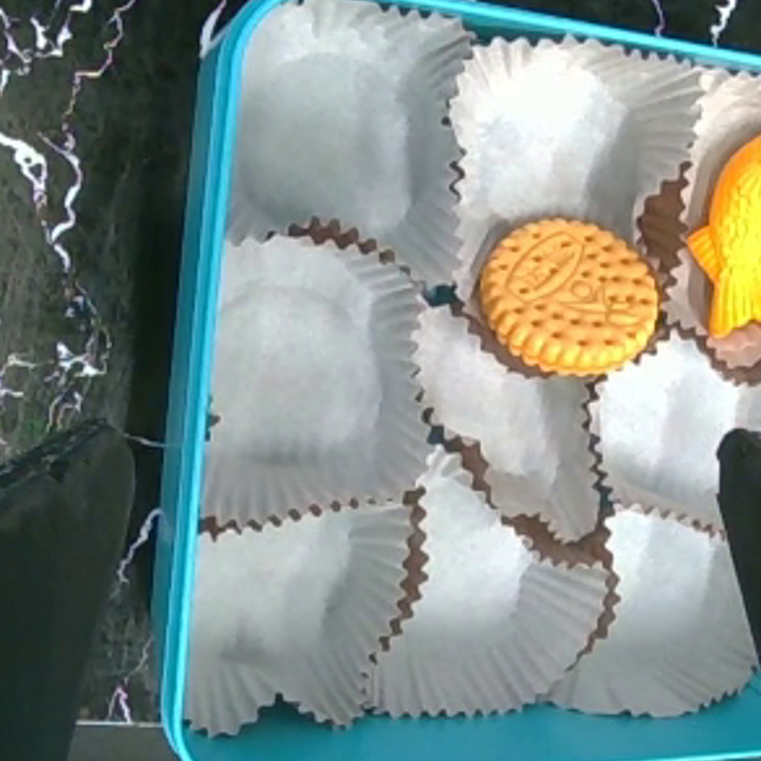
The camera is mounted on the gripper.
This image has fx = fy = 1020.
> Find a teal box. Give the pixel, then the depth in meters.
(193, 468), 0.213m
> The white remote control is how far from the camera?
The camera can't see the white remote control from here.
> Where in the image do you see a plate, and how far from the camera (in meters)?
No plate in view, so I can't say.
